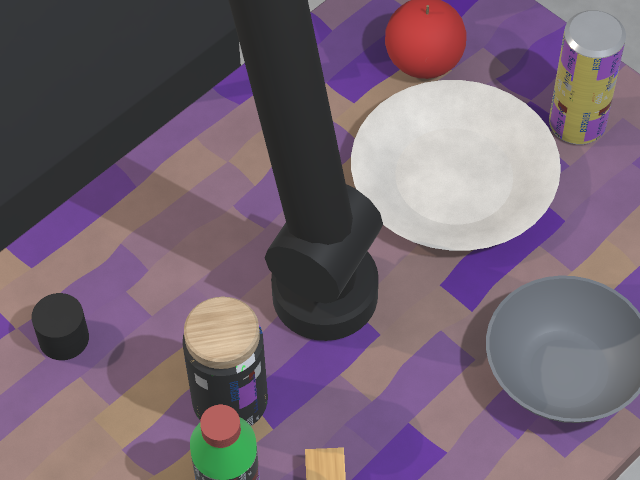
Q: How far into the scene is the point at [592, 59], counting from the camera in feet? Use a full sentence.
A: The z-distance from the camera to the point at [592, 59] is 4.7 feet.
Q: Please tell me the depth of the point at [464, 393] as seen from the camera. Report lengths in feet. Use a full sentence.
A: From the lens, the point at [464, 393] is about 4.6 feet away.
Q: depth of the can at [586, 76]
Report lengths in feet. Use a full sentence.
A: The camera depth at the can at [586, 76] is 4.8 feet.
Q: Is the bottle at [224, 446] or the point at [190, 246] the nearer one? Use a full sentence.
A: Between the bottle at [224, 446] and the point at [190, 246], the one closer to the camera is the bottle at [224, 446].
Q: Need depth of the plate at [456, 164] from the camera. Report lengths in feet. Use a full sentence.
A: In camera coordinates, the plate at [456, 164] has a depth of 5.0 feet.
